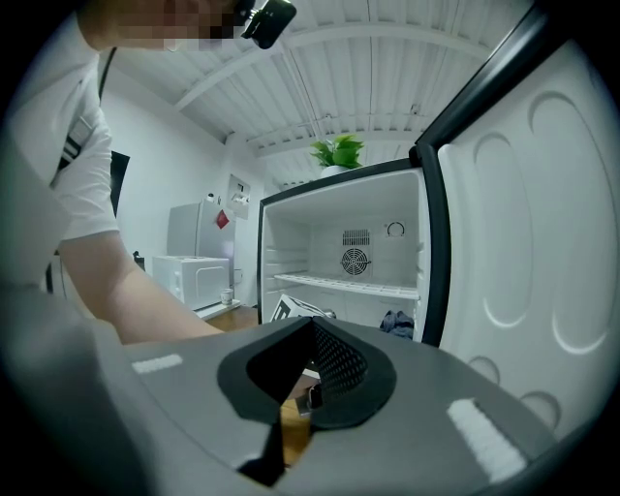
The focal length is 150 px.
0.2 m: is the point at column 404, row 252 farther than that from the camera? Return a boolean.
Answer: True
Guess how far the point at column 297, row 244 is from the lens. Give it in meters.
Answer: 0.5 m.
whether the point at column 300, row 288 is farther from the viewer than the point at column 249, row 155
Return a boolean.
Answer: False
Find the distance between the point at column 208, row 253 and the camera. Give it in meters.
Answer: 1.2 m.
